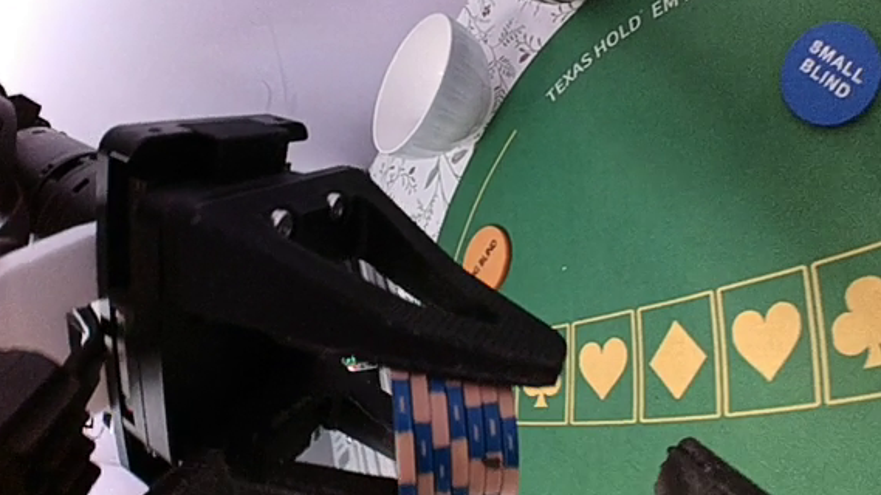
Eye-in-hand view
In the camera's view, would moving the gripper a little to the right bring it sideways nearer to the blue disc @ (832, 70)?
Yes.
Gripper shoves the blue disc sideways, camera view: which way does it go, right or left?
Right.
